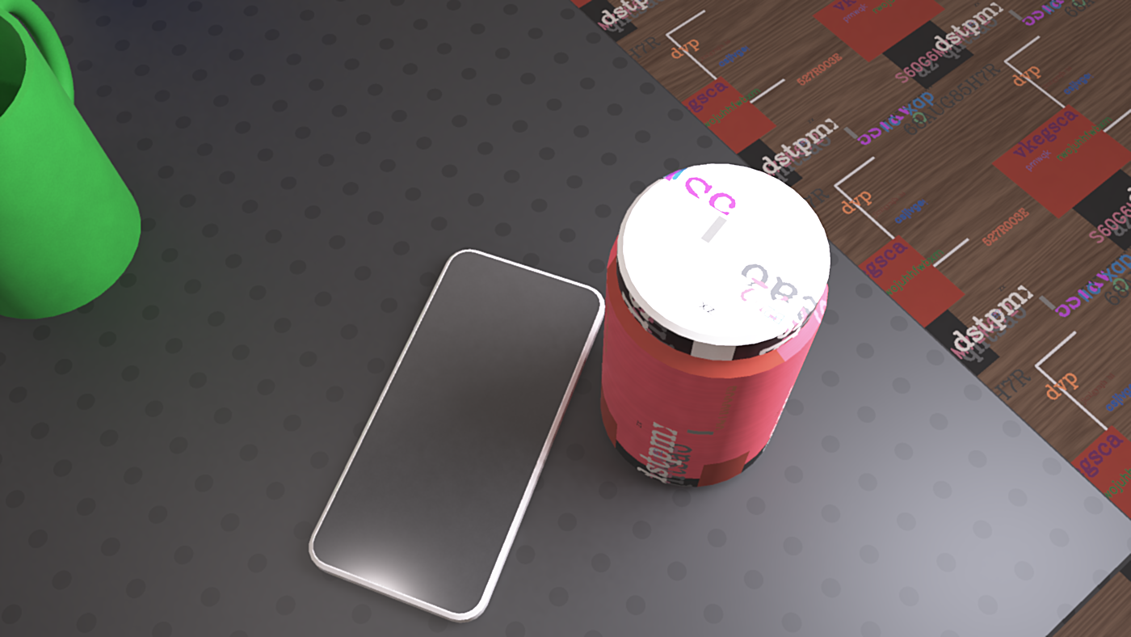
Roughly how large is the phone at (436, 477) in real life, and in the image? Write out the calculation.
Real span ≈ 15.7 cm
Opposite edges: (389, 596), (522, 265)
Span in pixels = √((522 − 389)² + (596 − 265)²) = 357 px
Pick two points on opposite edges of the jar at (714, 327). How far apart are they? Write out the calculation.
Real span ≈ 7.1 cm
Opposite edges: (606, 285), (802, 362)
Span in pixels = √((802 − 606)² + (362 − 285)²) = 211 px
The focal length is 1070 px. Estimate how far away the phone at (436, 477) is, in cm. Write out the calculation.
Distance = focal length × real span ÷ span in pixels = 1070 × 15.7 ÷ 357 = 47.1 cm
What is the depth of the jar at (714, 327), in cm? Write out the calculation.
Distance = focal length × real span ÷ span in pixels = 1070 × 7.1 ÷ 211 = 36.0 cm
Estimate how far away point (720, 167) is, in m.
0.364
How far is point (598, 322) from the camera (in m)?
0.479
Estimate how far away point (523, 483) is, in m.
0.443
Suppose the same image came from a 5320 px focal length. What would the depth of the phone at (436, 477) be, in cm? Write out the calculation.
Distance = focal length × real span ÷ span in pixels = 5320 × 15.7 ÷ 357 = 234.0 cm
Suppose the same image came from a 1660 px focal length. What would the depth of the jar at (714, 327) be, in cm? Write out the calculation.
Distance = focal length × real span ÷ span in pixels = 1660 × 7.1 ÷ 211 = 55.9 cm
